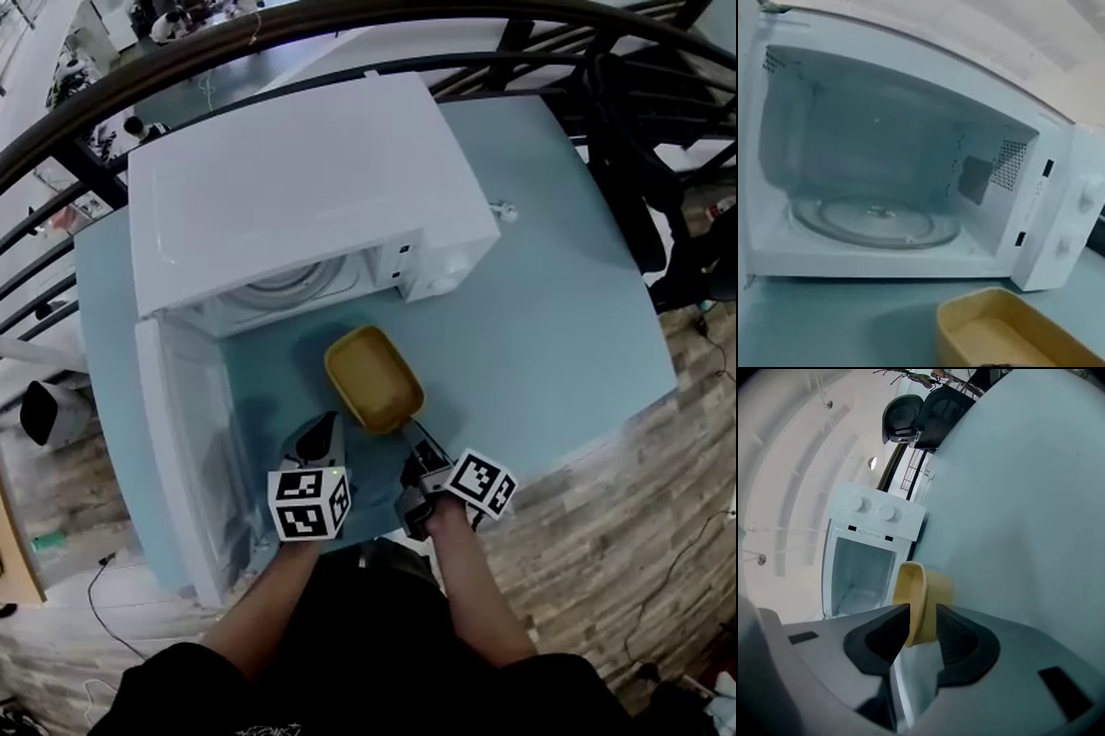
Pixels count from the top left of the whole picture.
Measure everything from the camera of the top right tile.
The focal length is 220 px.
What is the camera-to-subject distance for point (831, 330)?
0.179 meters

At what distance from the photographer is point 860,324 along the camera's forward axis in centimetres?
19.2

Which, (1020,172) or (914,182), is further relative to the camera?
(914,182)

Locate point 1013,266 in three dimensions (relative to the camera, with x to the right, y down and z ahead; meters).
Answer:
(0.131, 0.117, 0.293)

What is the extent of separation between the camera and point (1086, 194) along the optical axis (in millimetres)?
245

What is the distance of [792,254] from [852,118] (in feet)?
0.946

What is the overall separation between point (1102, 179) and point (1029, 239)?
134 mm

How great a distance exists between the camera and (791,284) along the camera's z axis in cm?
23.0

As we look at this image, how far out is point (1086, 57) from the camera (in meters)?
3.824

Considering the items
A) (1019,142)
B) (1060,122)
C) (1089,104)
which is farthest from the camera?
(1089,104)

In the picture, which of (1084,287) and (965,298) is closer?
(965,298)

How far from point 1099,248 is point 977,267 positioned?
0.671 meters

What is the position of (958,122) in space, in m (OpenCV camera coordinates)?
(0.071, -0.127, 0.482)

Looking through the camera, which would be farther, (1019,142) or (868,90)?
(868,90)

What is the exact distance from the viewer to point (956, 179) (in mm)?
462

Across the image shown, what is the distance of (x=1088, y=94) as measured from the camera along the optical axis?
399.2 cm

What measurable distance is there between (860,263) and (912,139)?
29.4 cm

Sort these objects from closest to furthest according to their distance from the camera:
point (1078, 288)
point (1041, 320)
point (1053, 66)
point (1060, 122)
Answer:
point (1041, 320) < point (1060, 122) < point (1078, 288) < point (1053, 66)

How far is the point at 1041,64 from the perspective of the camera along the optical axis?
465.0 centimetres

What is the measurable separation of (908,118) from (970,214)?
0.224 metres

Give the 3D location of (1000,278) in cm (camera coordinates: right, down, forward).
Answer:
(12.0, 14.7, 31.8)

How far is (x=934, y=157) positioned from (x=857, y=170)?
0.152m

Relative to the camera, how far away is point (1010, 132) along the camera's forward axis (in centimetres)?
31.4
